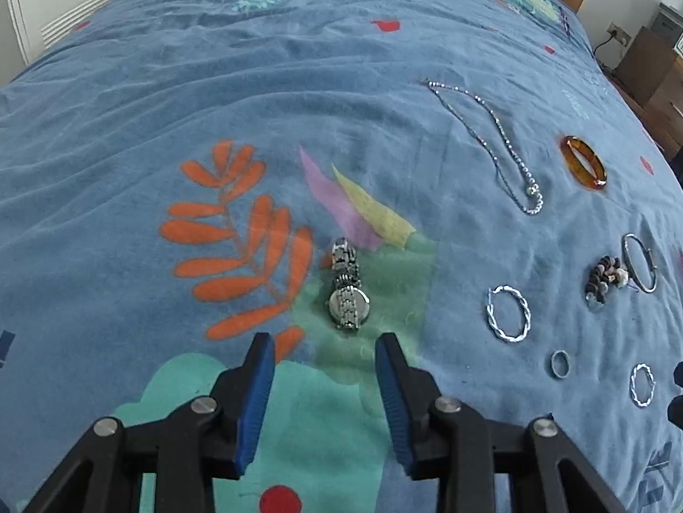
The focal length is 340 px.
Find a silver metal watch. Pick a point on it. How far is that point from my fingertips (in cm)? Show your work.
Where the fingertips would meet: pixel (325, 341), depth ≈ 13.1 cm
Silver metal watch: pixel (350, 304), depth ≈ 18.2 cm
Forward = object depth - fingertip depth = 18.2 - 13.1 = 5.1 cm
Right of the fingertips ≈ 1.3 cm
Down from the fingertips ≈ -0.7 cm
Total distance = sqrt(forward^2 + right^2 + down^2) = sqrt(5.1^2 + 1.3^2 + (-0.7)^2) = 5.3 cm
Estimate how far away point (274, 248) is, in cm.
19.0
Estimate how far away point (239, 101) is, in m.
0.236
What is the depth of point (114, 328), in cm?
15.3
